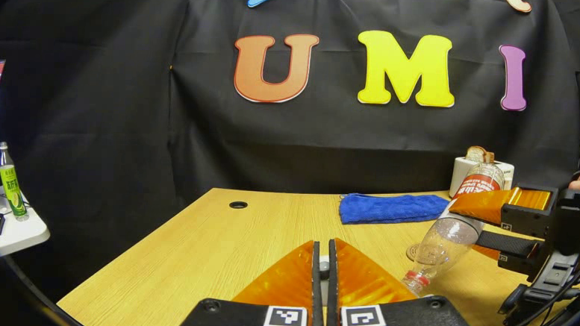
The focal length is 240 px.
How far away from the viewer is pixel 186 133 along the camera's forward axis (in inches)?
30.64

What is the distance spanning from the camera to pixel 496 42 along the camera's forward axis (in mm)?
490

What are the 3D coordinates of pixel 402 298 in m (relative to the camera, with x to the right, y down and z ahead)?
(0.046, 0.070, 0.079)

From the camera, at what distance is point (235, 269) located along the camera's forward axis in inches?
13.20

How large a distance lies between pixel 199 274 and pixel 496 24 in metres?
1.205

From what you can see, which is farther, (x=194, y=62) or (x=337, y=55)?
(x=194, y=62)

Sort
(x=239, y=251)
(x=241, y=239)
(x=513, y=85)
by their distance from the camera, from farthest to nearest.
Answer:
(x=513, y=85), (x=241, y=239), (x=239, y=251)

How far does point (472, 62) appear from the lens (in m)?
0.545

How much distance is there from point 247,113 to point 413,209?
0.577 metres

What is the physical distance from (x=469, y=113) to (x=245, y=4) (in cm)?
95.2

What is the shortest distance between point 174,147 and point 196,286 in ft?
2.045

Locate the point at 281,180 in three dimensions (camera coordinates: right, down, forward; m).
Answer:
(-0.027, 0.061, 0.733)

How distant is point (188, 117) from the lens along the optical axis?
0.778 metres

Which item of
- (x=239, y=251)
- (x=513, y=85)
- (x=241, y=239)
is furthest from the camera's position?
(x=513, y=85)

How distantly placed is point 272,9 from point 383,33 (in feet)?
1.388

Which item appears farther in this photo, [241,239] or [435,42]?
[435,42]

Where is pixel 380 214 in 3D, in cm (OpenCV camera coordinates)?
(20.5, 14.1, 51.0)

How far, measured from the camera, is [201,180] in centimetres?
80.3

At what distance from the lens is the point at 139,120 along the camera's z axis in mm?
656

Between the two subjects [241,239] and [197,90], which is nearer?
[241,239]

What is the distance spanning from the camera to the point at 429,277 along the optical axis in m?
0.173

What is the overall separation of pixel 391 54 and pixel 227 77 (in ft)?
1.800

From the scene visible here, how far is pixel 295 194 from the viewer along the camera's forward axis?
2.330 feet
